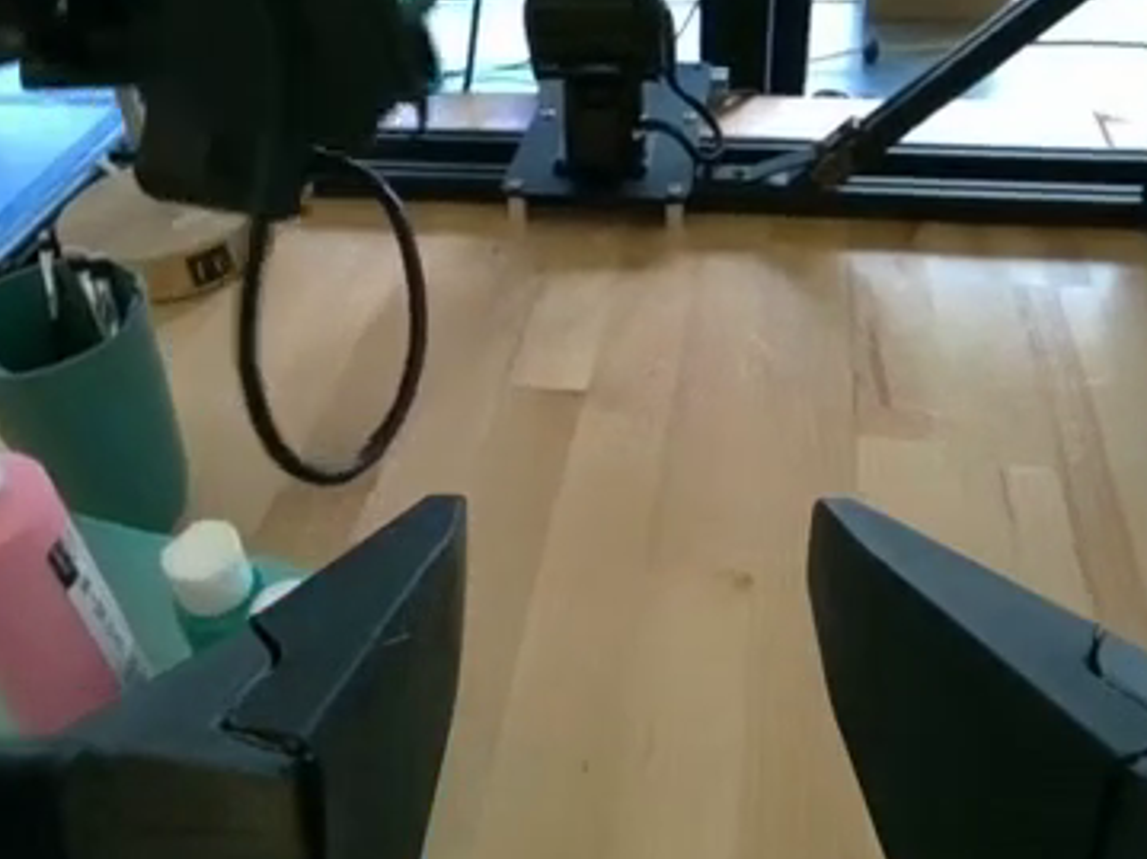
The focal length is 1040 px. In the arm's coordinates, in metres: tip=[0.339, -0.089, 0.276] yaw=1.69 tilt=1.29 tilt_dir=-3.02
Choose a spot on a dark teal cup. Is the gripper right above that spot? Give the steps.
Dark teal cup: at (78, 410)
Going straight down, the gripper lands: below the image
Gap right in the image ≈ -0.209 m
Gap up in the image ≈ 0.258 m
Image right, in the arm's axes = (cos(yaw), sin(yaw)) = (cos(1.69), sin(1.69)) = (-0.119, 0.993)
Image up, in the arm's axes = (-sin(yaw), cos(yaw)) = (-0.993, -0.119)
Move = gap right × image right + gap up × image up = -0.209 × (-0.119, 0.993) + 0.258 × (-0.993, -0.119) = (-0.231, -0.238) m
Target = tip + move = (0.339, -0.089) + (-0.231, -0.238) = (0.108, -0.327) m
Distance to move = √((-0.231)² + (-0.238)²) = 0.332 m
Lined up (within 0.02 m)? 0.332 ≥ 0.02, so no
